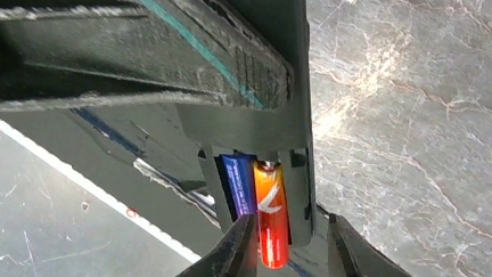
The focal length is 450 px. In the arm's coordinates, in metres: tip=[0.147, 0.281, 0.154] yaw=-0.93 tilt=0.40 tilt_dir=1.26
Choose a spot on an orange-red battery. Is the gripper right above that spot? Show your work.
Orange-red battery: pixel (268, 174)
Going straight down, the gripper lands at: (292, 216)
Gap right in the image ≈ -0.006 m
Gap up in the image ≈ 0.018 m
Image right, in the arm's axes = (cos(yaw), sin(yaw)) = (cos(-0.93), sin(-0.93)) = (0.598, -0.802)
Image up, in the arm's axes = (-sin(yaw), cos(yaw)) = (0.802, 0.598)
Move = gap right × image right + gap up × image up = -0.006 × (0.598, -0.802) + 0.018 × (0.802, 0.598) = (0.011, 0.016) m
New position = tip + move = (0.147, 0.281) + (0.011, 0.016) = (0.158, 0.297) m
Length of the move = √(0.011² + 0.016²) = 0.019 m
Lined up (within 0.02 m)? 0.019 < 0.02, so yes
